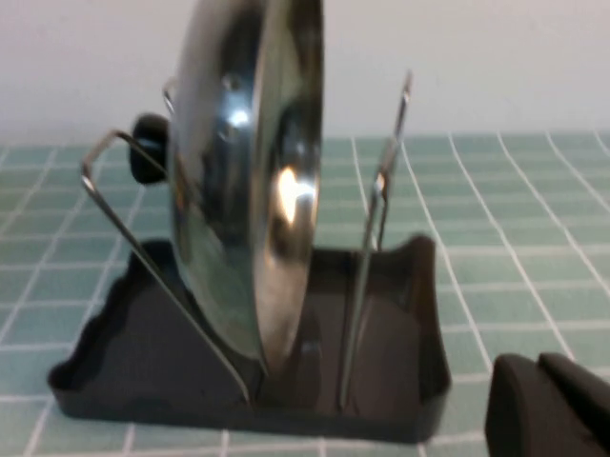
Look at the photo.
Find the distance between the lid seen at [253, 190] and the camera. Report lengths in centimeters. If something is missing from the image, reply absent.
17.8

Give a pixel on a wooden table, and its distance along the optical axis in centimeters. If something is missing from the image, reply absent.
absent

Quick check: how far is the point at [554, 22] from the point at [407, 340]? Report lengths in centimeters.
34.5

